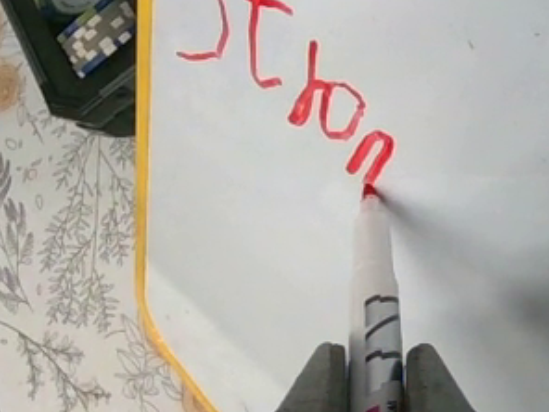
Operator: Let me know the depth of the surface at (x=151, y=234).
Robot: The depth is 31.6 cm.
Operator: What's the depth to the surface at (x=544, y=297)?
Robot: I'd say 15.7 cm.
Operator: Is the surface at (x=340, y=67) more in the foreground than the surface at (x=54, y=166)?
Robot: Yes
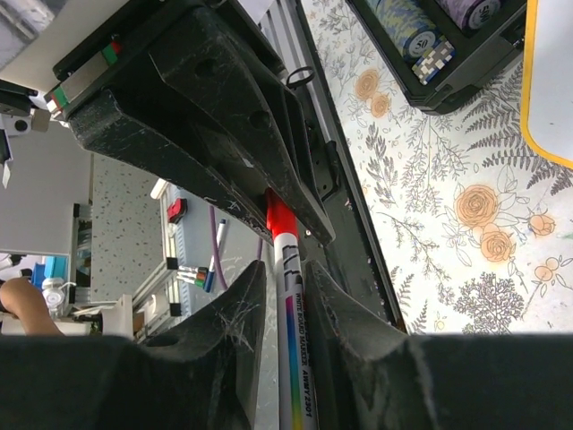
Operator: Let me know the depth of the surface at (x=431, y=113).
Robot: The depth is 37.3 cm.
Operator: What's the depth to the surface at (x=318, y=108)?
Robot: I'd say 55.5 cm.
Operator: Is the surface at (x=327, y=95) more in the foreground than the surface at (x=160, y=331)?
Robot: Yes
